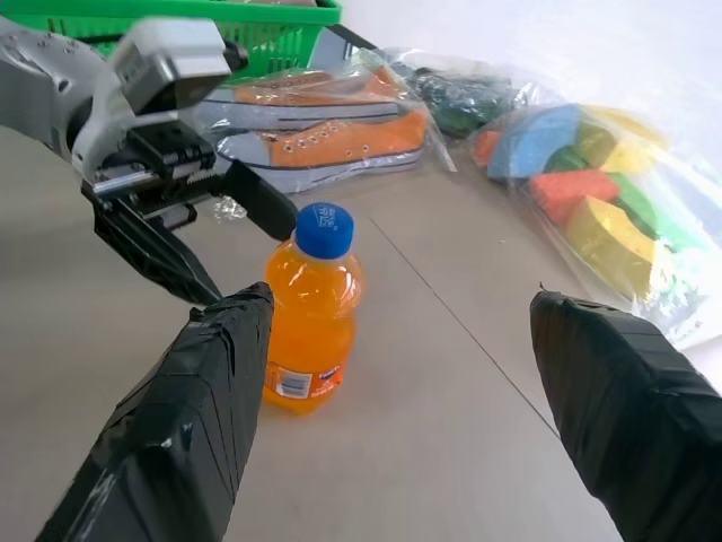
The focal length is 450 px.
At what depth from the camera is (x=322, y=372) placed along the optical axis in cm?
25.8

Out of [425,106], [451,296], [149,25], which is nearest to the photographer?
[149,25]

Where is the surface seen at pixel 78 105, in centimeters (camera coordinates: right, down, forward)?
(-14.9, -8.9, 23.8)

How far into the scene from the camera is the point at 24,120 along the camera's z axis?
0.249 metres

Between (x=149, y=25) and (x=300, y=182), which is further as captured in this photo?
(x=300, y=182)

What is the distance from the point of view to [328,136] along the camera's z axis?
464 millimetres

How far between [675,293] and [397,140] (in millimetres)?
326

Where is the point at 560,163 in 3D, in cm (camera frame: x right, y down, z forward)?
(24.3, -12.7, 52.5)

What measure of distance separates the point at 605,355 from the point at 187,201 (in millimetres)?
233

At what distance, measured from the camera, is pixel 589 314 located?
7.9 cm

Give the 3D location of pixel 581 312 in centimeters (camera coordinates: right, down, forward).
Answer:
(4.1, 0.8, 8.1)

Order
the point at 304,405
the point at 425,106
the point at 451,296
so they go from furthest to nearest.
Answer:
the point at 425,106, the point at 451,296, the point at 304,405

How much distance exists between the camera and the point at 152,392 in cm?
6.1

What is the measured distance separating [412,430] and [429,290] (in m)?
0.144

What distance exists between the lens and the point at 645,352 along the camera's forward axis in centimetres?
6.8

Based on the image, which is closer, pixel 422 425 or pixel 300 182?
pixel 422 425

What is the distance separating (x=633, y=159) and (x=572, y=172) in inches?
2.46

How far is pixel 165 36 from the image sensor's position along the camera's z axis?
19.9 cm

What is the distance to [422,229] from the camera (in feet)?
1.550

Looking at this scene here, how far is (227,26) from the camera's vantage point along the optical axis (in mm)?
511

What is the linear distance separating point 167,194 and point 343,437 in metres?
0.182

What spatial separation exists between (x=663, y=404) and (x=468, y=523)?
243 millimetres
